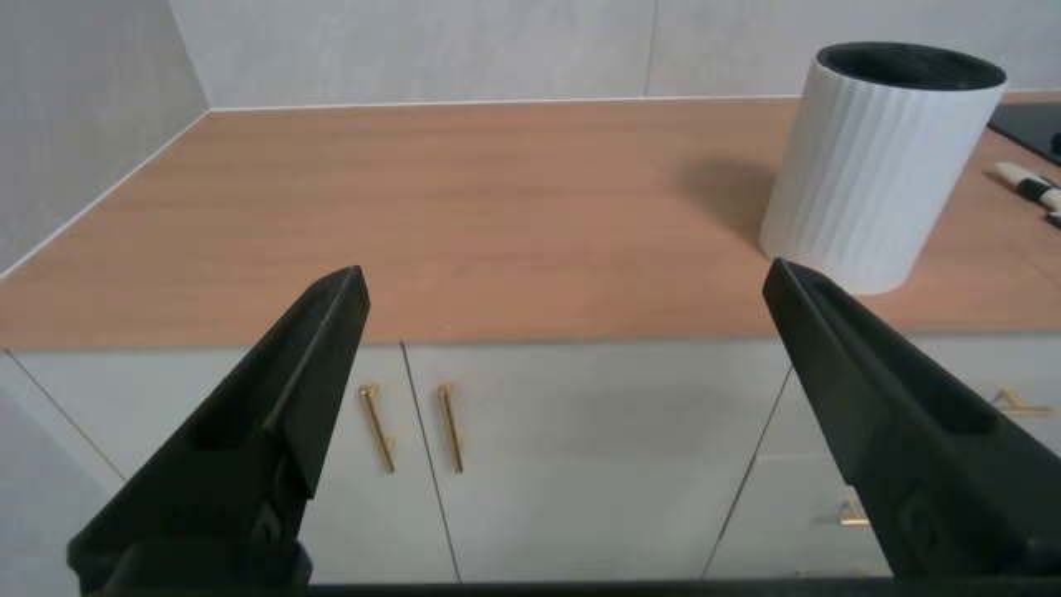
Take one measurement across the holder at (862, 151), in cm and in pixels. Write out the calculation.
Physical size ≈ 13.9 cm
Endpoints: (795, 123), (950, 190)
Apparent size = √((950 - 795)² + (190 - 123)²) = 169 px
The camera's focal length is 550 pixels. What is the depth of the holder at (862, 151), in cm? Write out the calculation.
Depth = focal length × physical size / apparent size = 550 × 13.9 / 169 = 45.2 cm
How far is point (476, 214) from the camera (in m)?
0.658
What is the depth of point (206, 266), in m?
0.584
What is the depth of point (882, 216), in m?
0.472
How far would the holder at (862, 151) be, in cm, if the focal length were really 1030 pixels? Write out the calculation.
Depth = focal length × physical size / apparent size = 1030 × 13.9 / 169 = 84.7 cm
